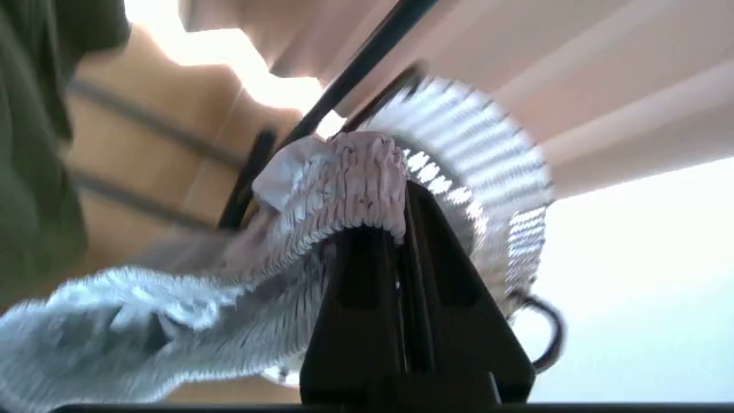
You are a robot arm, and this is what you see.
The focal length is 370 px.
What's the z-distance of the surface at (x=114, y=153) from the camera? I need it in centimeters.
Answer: 65.0cm.
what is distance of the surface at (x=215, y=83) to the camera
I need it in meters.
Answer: 0.746m.
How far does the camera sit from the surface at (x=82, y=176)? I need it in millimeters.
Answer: 629mm.
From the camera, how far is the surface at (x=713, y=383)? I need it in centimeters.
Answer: 61.1cm.
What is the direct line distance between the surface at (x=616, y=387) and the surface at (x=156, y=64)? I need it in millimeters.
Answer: 1078mm.
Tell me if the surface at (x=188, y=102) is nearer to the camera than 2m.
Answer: Yep.
